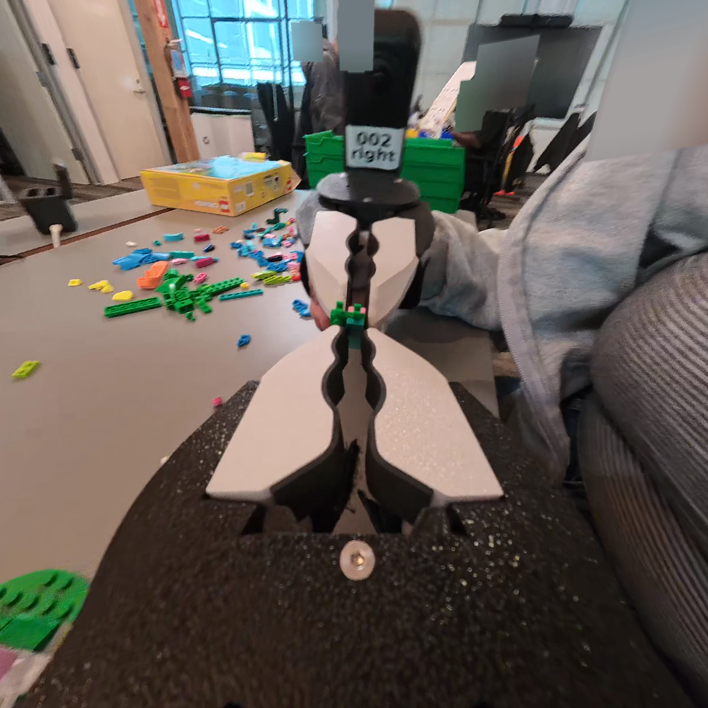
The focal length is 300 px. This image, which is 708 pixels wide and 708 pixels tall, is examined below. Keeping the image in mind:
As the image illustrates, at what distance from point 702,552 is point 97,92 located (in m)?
5.392

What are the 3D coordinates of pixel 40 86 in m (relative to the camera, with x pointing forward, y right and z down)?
(3.006, -3.178, -2.711)

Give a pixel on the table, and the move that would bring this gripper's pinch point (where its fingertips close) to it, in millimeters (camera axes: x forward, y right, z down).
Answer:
(115,383), offset (82, -181, 32)

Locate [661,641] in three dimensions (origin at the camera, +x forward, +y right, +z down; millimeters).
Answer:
(169, 175, 163)

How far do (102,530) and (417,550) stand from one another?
0.581 ft

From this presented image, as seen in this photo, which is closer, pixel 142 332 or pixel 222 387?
pixel 222 387

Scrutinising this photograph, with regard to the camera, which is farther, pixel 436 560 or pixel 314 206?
pixel 314 206

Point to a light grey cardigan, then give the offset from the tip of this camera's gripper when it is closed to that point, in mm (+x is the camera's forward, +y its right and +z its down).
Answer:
[597, 260], offset (51, 159, -51)

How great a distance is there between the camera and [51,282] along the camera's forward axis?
1.106ft

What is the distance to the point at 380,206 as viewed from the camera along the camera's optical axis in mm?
196

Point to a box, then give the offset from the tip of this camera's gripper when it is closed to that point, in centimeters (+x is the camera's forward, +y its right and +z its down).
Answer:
(218,187), offset (39.3, -24.5, -29.0)

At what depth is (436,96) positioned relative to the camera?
4.922 meters

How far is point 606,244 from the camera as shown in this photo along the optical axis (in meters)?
0.188

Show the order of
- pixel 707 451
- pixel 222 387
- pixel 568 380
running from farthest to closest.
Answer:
pixel 568 380 → pixel 222 387 → pixel 707 451

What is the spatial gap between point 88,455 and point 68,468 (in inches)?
0.40

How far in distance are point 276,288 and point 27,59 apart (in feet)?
15.943

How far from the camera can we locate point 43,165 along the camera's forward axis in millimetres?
3514

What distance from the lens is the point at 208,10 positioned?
13.931 ft

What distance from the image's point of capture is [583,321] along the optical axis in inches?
8.82

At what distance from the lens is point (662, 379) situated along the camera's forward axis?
0.154 metres
